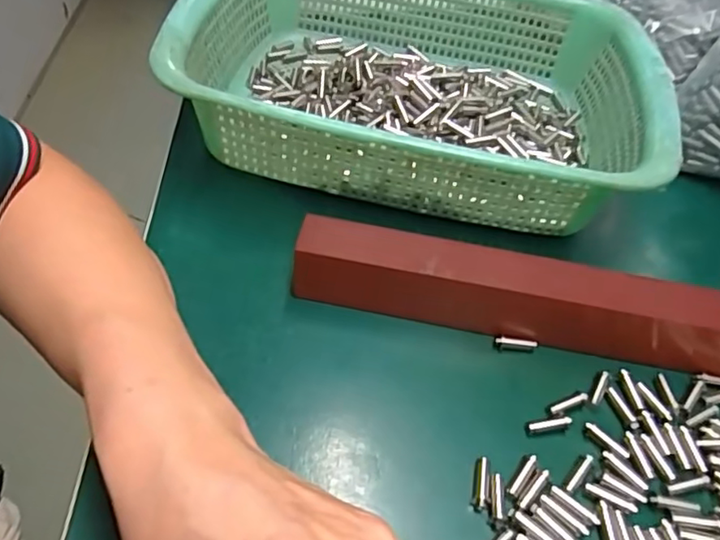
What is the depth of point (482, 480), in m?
0.243
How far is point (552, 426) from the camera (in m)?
0.264
